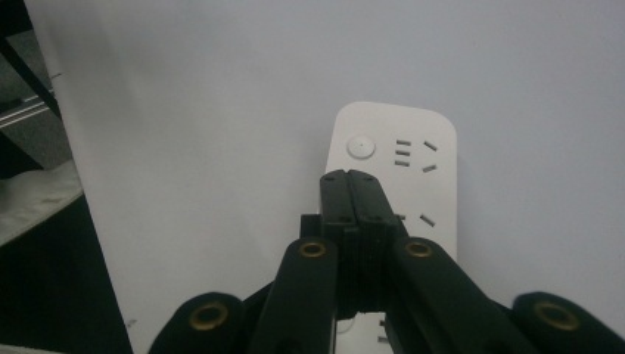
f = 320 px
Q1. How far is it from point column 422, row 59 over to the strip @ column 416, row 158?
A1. 11.1cm

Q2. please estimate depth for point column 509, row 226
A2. 18.6cm

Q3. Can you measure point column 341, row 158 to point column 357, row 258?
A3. 10.0cm

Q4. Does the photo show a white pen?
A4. no

